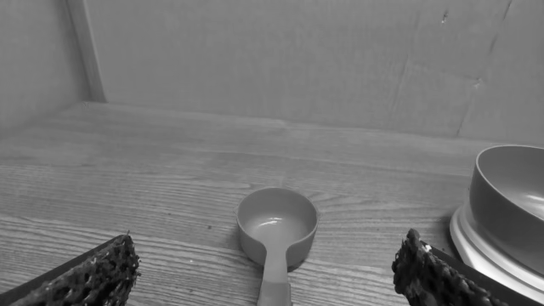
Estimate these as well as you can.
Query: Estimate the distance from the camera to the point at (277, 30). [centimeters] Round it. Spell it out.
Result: fifty-four centimetres
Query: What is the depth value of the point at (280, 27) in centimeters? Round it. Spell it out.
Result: fifty-four centimetres
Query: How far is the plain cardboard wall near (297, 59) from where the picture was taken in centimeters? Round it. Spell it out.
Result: fifty-six centimetres
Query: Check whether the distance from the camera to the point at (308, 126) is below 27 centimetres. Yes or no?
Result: no
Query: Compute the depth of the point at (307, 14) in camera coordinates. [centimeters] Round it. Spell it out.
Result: fifty-two centimetres
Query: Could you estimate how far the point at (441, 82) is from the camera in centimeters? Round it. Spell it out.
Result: fifty-five centimetres
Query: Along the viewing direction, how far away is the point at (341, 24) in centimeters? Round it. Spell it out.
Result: fifty-two centimetres
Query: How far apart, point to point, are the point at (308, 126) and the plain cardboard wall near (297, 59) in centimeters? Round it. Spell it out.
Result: fourteen centimetres
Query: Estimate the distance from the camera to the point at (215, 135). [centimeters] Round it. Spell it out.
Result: fifty-four centimetres
